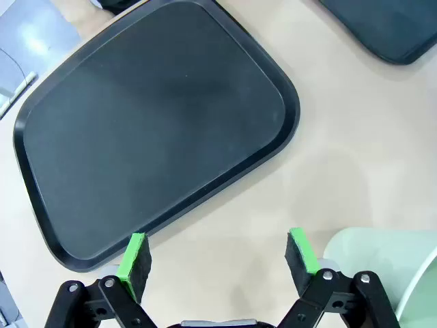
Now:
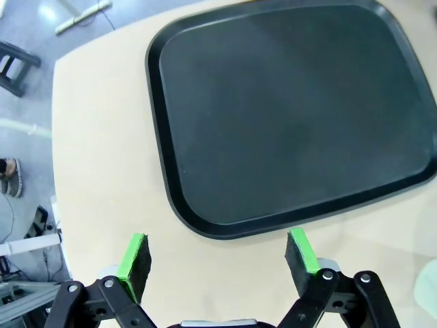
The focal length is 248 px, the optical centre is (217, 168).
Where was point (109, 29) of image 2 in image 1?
hidden
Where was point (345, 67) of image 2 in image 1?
[152, 76]
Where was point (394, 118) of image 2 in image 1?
[216, 99]
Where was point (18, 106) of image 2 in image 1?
out of view
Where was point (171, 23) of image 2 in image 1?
[23, 105]
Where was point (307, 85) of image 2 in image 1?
[119, 111]
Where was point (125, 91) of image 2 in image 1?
[11, 172]
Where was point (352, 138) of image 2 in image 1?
[171, 141]
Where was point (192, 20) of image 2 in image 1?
[36, 95]
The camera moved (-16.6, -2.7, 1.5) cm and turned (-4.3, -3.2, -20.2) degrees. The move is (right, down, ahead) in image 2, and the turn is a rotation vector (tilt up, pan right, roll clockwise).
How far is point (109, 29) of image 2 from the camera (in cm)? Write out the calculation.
Match in image 1: hidden, so can't triangulate
Estimated depth ≈ 130.8 cm
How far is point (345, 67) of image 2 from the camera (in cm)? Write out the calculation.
Match in image 1: (152, 76)
Lens distortion: too large to triangulate
Estimated depth ≈ 24.8 cm
